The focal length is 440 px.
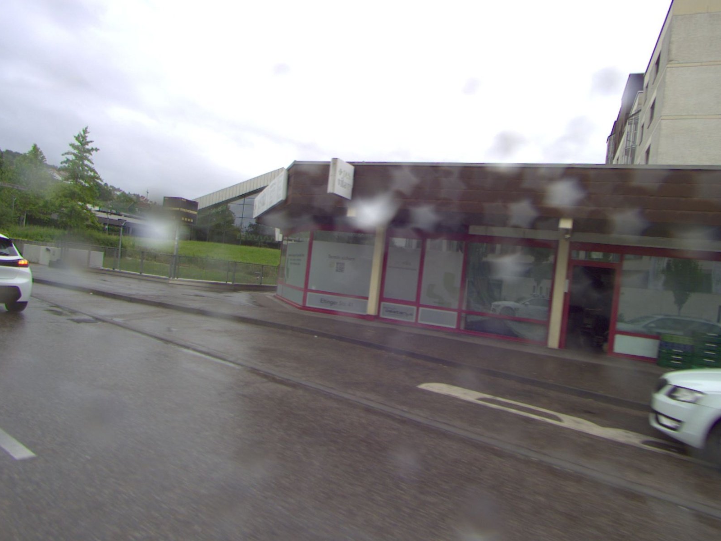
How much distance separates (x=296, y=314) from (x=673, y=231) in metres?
9.40

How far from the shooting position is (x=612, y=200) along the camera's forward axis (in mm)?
8822

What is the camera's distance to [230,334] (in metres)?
8.98

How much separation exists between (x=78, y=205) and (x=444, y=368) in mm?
43625

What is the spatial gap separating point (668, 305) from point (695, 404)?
22.6 feet

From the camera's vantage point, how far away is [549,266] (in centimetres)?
1141

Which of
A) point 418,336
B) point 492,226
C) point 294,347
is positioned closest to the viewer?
point 294,347

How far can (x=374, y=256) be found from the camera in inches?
519

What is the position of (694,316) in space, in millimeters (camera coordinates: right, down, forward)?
(7902, 1037, 10015)

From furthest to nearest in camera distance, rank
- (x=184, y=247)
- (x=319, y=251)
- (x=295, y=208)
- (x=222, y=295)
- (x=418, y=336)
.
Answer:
1. (x=184, y=247)
2. (x=222, y=295)
3. (x=319, y=251)
4. (x=295, y=208)
5. (x=418, y=336)

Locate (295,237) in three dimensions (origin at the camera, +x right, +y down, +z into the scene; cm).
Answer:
(-246, -121, 1726)

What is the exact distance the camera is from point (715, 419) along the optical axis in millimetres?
4296

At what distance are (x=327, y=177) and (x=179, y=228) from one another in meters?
11.2

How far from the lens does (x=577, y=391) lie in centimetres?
678

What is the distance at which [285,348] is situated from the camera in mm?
8275

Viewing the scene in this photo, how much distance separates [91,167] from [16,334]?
41.7 m

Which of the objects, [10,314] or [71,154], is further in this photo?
[71,154]

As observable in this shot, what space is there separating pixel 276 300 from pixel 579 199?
11940mm

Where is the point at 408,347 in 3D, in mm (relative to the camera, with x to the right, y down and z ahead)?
(985, 1495, 8935)

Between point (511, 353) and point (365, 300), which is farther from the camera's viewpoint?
point (365, 300)

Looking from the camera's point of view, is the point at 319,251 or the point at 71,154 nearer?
the point at 319,251

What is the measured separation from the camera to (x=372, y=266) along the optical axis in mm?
13185

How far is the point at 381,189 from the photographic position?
10.9 metres
